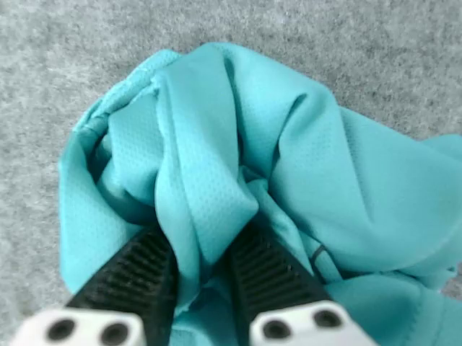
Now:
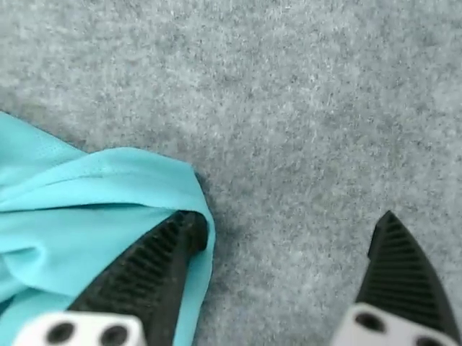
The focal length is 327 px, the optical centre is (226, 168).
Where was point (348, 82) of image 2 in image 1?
[270, 36]
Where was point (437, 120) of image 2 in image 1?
[395, 60]
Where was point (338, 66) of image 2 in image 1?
[254, 19]
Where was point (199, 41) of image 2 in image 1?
[77, 26]
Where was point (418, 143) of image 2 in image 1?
[373, 94]
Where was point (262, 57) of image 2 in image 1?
[156, 29]
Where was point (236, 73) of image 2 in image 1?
[130, 56]
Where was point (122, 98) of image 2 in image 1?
[10, 114]
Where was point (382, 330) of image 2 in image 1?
on the gripper
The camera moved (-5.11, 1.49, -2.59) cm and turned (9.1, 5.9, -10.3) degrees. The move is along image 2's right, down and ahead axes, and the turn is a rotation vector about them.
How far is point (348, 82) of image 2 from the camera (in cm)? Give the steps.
Same point in image 1: (270, 36)
Lens distortion: small
Corrected for the turn = (270, 36) rotated by (-9.1, -5.9, 10.3) degrees = (252, 100)
Parallax in x = 252 − 348 = -96 px
Pixels from centre = 252 − 226 = 26 px
Depth = (focal length × move right − pixels from centre × move ahead) / parallax = (327 × (-5.11) − 26 × (-2.59)) / (-96) = (-1670.97 − (-67.34)) / (-96) = -1603.63 / (-96) = 16.7 cm
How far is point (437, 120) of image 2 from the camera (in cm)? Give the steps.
Same point in image 1: (395, 60)
Lens distortion: small
Corrected for the turn = (395, 60) rotated by (-9.1, -5.9, 10.3) degrees = (361, 145)
Parallax in x = 361 − 437 = -76 px
Pixels from centre = 361 − 226 = 135 px
Depth = (focal length × move right − pixels from centre × move ahead) / parallax = (327 × (-5.11) − 135 × (-2.59)) / (-76) = (-1670.97 − (-349.65)) / (-76) = -1321.32 / (-76) = 17.4 cm
